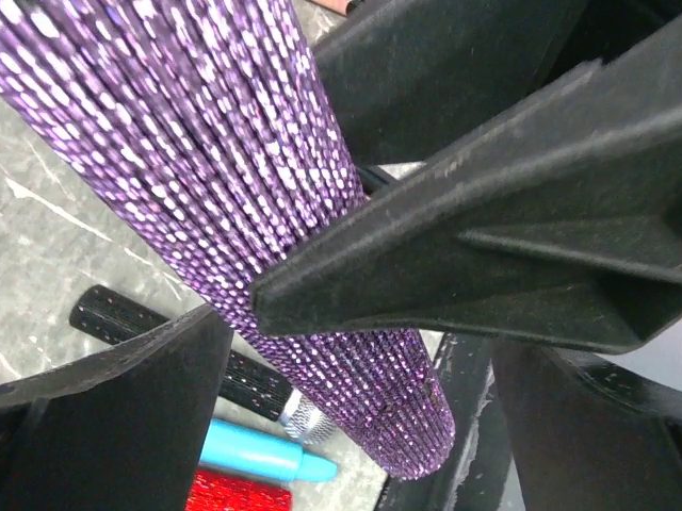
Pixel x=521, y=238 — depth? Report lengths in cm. 7.1
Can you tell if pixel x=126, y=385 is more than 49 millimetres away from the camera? yes
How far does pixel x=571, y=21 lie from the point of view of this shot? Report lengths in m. 0.103
